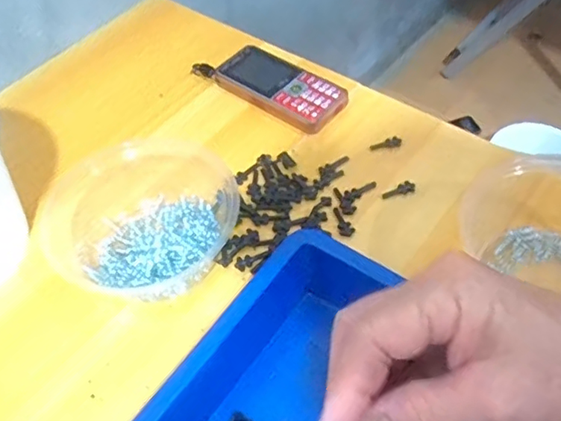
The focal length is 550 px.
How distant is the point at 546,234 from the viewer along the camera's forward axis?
0.42 metres

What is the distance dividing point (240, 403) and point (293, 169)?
0.674 feet

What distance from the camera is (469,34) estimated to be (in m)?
1.46

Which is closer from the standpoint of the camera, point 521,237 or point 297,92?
point 521,237

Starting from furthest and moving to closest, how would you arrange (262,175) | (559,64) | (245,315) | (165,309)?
(559,64) > (262,175) > (165,309) > (245,315)

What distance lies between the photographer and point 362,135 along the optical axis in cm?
50.4

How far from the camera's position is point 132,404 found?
14.36 inches

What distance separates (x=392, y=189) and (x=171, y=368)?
0.742 feet

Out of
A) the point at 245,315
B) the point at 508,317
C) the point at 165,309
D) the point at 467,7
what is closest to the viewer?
the point at 508,317

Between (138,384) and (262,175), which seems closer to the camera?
(138,384)

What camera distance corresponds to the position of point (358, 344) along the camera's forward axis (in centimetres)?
23.1

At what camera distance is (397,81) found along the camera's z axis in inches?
50.32

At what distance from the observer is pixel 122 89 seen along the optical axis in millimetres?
569

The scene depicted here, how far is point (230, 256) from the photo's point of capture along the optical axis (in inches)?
16.98

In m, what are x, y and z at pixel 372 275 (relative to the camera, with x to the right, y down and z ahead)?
(0.058, 0.040, 0.348)

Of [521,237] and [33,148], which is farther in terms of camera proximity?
[33,148]

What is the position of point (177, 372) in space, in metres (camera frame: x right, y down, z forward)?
(-0.070, 0.109, 0.374)

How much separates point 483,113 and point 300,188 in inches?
37.85

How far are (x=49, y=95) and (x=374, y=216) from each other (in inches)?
13.95

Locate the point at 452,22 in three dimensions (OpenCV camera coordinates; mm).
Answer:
(440, -482, 1418)

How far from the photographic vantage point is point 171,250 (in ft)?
1.35

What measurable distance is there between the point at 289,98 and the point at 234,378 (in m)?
0.27

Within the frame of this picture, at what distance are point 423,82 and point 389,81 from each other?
10.4 cm
